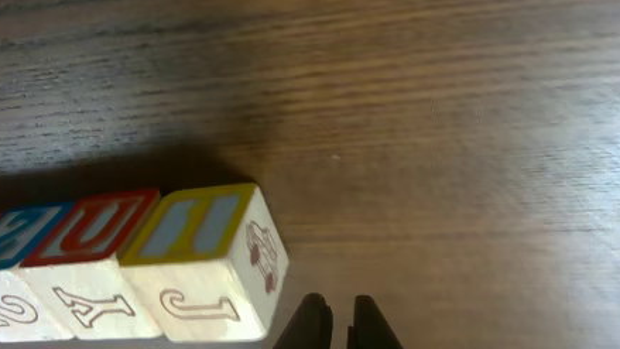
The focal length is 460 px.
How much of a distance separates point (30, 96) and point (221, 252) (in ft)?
0.237

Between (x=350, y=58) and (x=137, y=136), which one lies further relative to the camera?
(x=137, y=136)

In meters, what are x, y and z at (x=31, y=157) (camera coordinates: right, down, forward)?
(-0.085, -0.005, 0.144)

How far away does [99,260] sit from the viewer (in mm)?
118

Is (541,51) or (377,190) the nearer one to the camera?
(541,51)

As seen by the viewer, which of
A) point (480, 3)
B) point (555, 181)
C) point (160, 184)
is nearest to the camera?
point (480, 3)

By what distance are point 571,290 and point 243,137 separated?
0.106 meters

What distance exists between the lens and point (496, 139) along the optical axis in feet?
0.362

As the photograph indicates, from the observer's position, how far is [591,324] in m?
0.141

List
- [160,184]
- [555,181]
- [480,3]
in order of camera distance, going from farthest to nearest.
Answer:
1. [160,184]
2. [555,181]
3. [480,3]

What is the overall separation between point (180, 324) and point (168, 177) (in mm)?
41

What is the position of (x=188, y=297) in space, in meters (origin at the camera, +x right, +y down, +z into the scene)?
(-0.030, 0.031, 0.118)

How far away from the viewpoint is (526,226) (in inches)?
4.88

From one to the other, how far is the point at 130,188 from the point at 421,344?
11.0cm

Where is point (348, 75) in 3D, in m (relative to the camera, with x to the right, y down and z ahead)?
(0.009, -0.024, 0.108)

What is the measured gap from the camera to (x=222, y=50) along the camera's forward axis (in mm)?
111

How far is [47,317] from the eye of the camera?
135 millimetres

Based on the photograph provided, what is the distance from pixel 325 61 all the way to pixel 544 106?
52 millimetres

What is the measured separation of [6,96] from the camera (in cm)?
13.2

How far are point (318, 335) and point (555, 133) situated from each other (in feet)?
0.244

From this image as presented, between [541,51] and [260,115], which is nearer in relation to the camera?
[541,51]

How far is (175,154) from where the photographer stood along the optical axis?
13.2cm

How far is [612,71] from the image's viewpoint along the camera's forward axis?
95 millimetres
